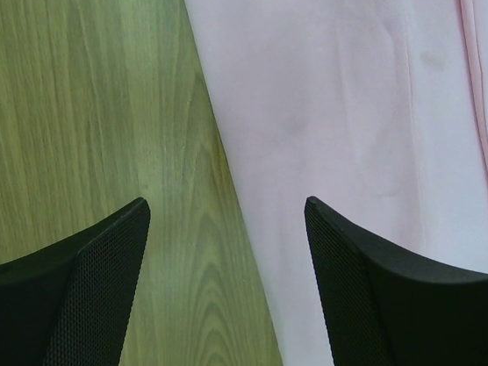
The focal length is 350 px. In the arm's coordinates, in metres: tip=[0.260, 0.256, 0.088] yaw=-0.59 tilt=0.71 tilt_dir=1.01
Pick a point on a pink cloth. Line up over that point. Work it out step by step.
Pink cloth: pixel (360, 69)
Where the gripper would land: (231, 171)
Error right in the image ≈ 0.076 m
Error up in the image ≈ 0.062 m
Image right, in the arm's axes = (cos(yaw), sin(yaw)) = (cos(-0.59), sin(-0.59)) = (0.831, -0.556)
Image up, in the arm's axes = (-sin(yaw), cos(yaw)) = (0.556, 0.831)
Move = error right · image right + error up · image up = 0.076 · (0.831, -0.556) + 0.062 · (0.556, 0.831) = (0.098, 0.009) m
New position = tip + move = (0.260, 0.256) + (0.098, 0.009) = (0.358, 0.265) m
Distance to move = √(0.098² + 0.009²) = 0.098 m
Lined up before the move (within 0.02 m)? 0.098 ≥ 0.02, so no
